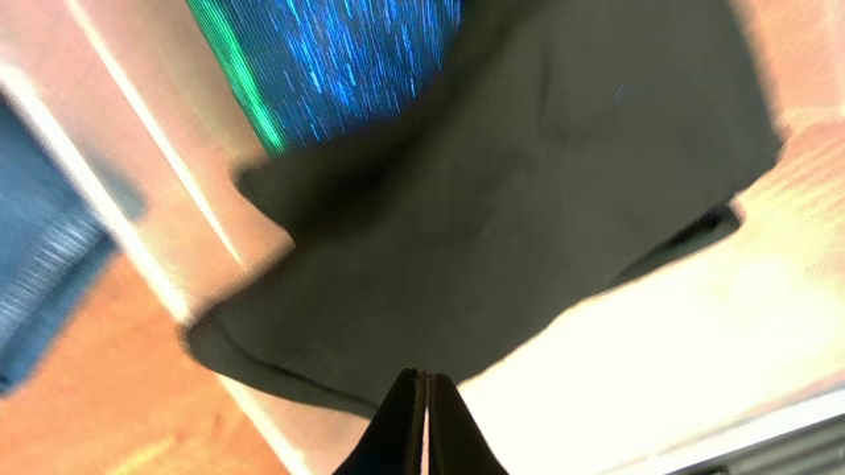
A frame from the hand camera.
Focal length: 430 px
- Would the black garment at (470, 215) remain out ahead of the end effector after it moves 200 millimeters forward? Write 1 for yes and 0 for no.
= 0
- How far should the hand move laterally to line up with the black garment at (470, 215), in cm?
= 2.2 right
